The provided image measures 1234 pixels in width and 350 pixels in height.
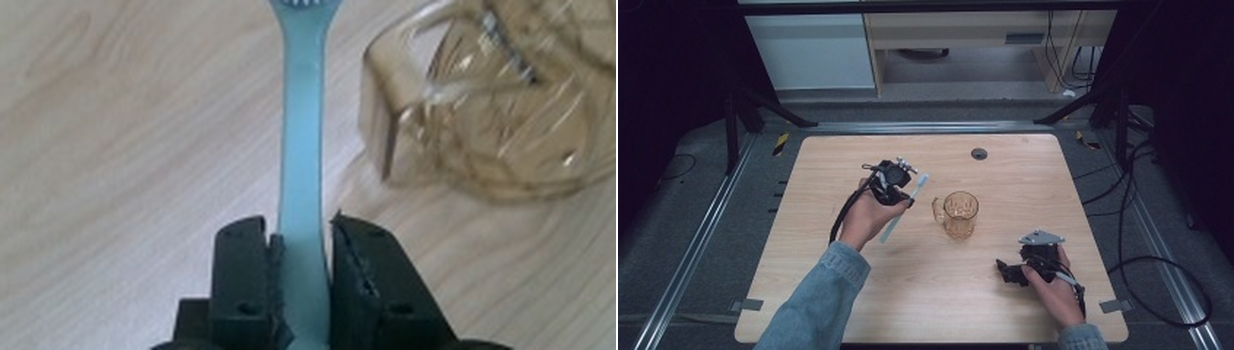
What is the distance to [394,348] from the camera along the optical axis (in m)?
0.077

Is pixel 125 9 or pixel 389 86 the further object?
pixel 125 9

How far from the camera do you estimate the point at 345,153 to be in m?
0.235

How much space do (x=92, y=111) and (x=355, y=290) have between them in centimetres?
17.8

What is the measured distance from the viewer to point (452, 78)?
15.9cm

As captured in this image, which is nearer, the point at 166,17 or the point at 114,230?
the point at 114,230

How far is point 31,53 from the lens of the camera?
0.786 ft

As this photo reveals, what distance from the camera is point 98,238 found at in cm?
21.6

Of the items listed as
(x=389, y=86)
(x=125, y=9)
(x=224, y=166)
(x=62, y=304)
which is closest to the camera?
(x=389, y=86)

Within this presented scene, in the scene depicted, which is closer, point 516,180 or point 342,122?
point 516,180

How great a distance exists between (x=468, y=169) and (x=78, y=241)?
14.5 cm

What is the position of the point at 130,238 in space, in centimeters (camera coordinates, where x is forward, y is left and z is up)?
(21.7, 6.7, -2.4)

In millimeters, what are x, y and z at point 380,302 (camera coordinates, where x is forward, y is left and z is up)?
(79, -9, -17)

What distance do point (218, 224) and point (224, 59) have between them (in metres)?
0.070

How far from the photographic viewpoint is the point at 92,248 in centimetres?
21.4

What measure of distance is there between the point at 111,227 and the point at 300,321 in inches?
5.38

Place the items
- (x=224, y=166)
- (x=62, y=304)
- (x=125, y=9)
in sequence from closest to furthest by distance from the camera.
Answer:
(x=62, y=304)
(x=224, y=166)
(x=125, y=9)

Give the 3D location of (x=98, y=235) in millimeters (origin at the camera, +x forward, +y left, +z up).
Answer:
(216, 79, -23)

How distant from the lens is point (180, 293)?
8.31 inches

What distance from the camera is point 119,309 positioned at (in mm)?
207

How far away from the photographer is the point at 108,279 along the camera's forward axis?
0.211m

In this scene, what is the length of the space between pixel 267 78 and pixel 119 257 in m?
0.092
